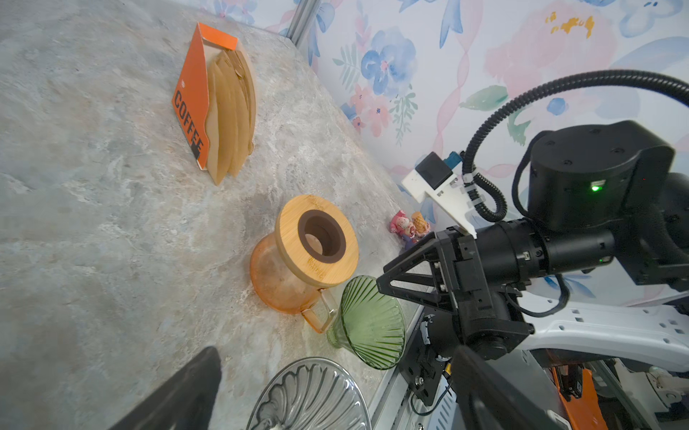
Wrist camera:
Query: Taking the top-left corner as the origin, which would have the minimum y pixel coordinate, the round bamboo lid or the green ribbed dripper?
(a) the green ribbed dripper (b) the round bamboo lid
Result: b
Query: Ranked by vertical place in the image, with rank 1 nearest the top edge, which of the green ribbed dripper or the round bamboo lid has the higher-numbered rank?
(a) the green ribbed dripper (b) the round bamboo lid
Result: a
